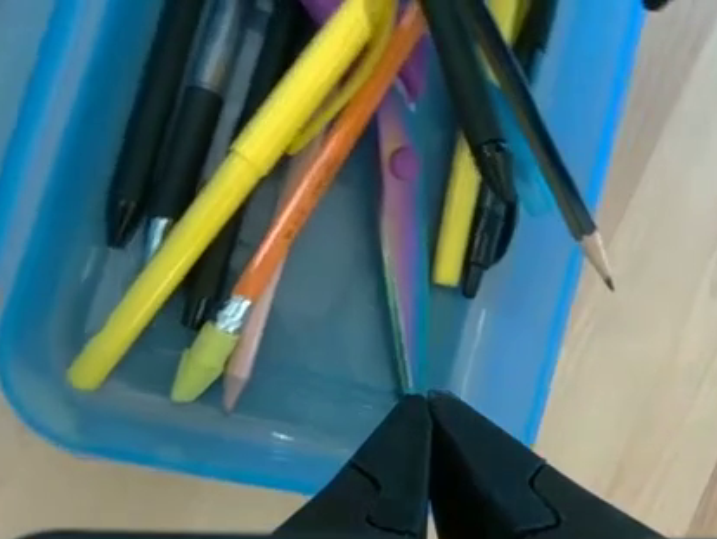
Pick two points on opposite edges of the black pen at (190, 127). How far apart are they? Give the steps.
Actual span ~ 1.2 cm
Opposite edges: (171, 122), (214, 135)
Span in the image = sqrt((214 - 171)**2 + (135 - 122)**2) = 45 px
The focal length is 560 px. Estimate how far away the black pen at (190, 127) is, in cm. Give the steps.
Depth = focal length * actual span / span in the image = 560 * 1.2 / 45 = 14.9 cm
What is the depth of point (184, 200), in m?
0.160
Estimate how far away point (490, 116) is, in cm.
16.4
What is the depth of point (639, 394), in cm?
22.7
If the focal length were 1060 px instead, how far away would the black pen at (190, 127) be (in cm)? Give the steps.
Depth = focal length * actual span / span in the image = 1060 * 1.2 / 45 = 28.3 cm
